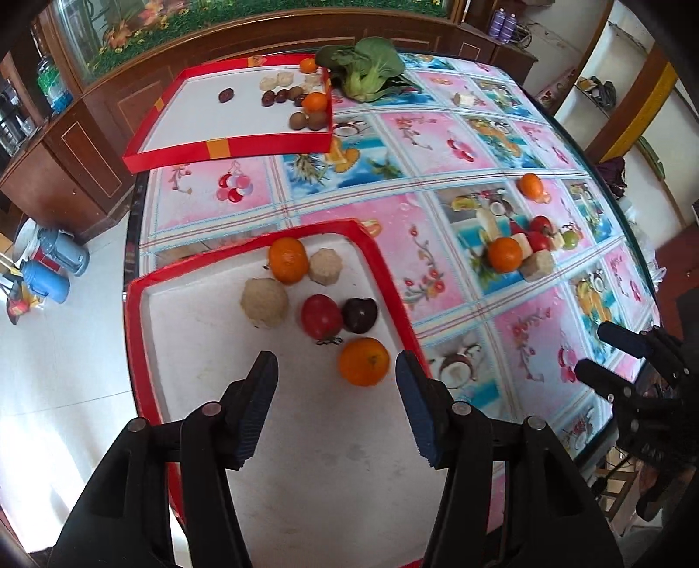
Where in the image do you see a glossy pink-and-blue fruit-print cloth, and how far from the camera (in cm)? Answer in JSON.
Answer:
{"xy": [437, 143], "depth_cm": 30.2}

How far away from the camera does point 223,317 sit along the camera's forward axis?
20.1 centimetres

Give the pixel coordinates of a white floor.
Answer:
[98,320]

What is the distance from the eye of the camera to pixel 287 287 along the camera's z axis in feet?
0.71

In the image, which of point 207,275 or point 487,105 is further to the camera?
point 487,105

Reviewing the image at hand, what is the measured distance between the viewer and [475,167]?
292 millimetres

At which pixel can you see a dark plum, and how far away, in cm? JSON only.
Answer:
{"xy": [360, 315], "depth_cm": 19.4}

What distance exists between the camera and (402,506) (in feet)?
0.52

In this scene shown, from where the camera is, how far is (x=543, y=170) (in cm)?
31.4

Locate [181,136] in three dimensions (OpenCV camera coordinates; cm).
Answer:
(-20.7, -20.1, 27.6)

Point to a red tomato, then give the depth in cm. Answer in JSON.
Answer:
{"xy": [320, 317], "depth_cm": 18.4}

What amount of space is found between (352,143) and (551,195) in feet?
1.01

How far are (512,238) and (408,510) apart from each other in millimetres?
276

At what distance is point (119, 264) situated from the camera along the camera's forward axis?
1015 mm

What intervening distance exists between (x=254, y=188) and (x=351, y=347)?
0.619ft

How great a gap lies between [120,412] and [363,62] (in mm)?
1378

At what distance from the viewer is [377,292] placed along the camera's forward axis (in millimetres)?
219

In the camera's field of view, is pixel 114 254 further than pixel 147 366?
Yes

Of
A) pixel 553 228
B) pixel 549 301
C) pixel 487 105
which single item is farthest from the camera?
pixel 487 105

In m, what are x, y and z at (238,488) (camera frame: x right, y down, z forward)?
(-0.075, 0.154, 0.153)

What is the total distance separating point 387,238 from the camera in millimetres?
246
